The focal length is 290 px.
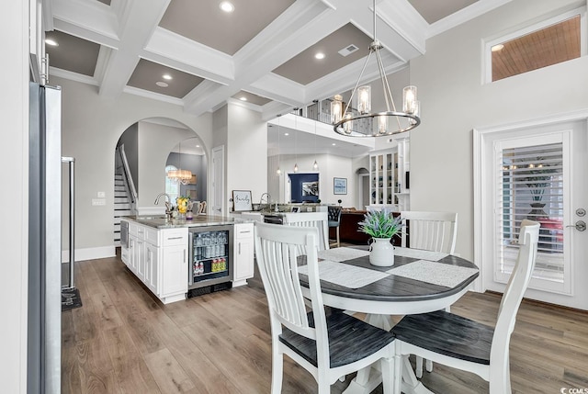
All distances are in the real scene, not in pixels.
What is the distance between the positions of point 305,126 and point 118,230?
222 inches

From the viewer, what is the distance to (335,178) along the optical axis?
38.9ft

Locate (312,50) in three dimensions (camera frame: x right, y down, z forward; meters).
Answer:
(0.28, -2.15, 4.18)

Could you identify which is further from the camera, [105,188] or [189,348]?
[105,188]

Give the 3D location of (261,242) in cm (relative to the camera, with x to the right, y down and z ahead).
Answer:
(-17, 24, 151)

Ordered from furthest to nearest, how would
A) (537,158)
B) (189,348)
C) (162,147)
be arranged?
1. (162,147)
2. (537,158)
3. (189,348)

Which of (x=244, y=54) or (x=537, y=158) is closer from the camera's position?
(x=537, y=158)

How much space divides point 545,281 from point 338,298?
3068 millimetres

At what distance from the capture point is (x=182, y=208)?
4.15 m

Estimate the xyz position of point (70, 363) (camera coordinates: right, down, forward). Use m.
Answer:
(-1.61, 1.20, 2.06)

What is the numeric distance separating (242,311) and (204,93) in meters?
4.23

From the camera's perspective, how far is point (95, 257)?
538 cm

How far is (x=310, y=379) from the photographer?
1861mm

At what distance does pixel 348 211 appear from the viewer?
756cm

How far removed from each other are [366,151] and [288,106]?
616 centimetres

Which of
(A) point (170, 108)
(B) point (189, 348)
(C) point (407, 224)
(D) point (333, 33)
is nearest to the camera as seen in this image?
(B) point (189, 348)

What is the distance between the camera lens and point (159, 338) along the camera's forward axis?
2.42 m

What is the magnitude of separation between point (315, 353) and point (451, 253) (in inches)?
65.1

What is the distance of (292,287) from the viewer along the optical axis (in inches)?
53.2

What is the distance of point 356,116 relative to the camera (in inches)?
94.0

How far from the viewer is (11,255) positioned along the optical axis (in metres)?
0.65

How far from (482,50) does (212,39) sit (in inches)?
135

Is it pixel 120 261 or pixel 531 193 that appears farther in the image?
pixel 120 261
